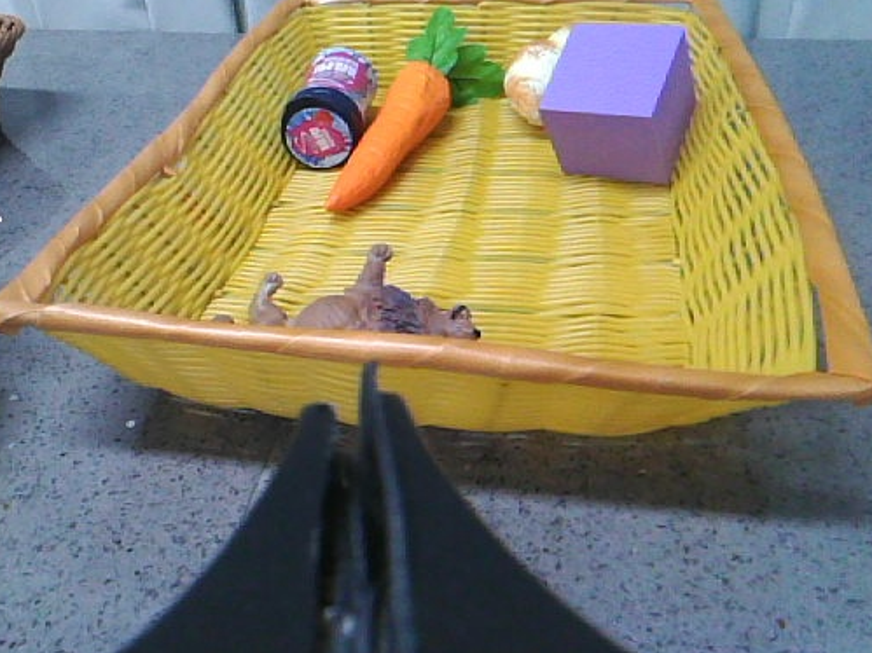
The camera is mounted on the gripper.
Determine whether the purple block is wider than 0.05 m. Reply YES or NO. YES
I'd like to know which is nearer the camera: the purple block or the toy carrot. the purple block
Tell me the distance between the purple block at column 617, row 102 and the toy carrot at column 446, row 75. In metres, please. approximately 0.150 m
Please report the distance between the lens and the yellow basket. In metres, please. approximately 0.386 m
